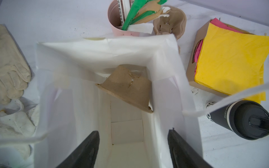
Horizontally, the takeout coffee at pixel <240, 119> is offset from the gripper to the right.
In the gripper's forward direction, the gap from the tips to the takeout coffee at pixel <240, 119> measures 0.098 meters.
